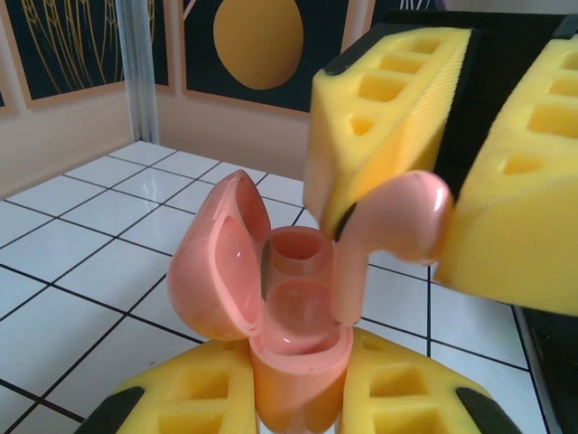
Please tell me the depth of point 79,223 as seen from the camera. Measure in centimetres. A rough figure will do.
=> 48 centimetres
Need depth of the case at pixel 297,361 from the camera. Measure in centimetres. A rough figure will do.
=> 7 centimetres
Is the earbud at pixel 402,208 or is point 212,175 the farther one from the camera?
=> point 212,175
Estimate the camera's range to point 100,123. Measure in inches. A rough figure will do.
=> 28 inches
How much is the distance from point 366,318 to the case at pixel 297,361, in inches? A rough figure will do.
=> 13 inches
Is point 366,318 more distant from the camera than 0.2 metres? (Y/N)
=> Y
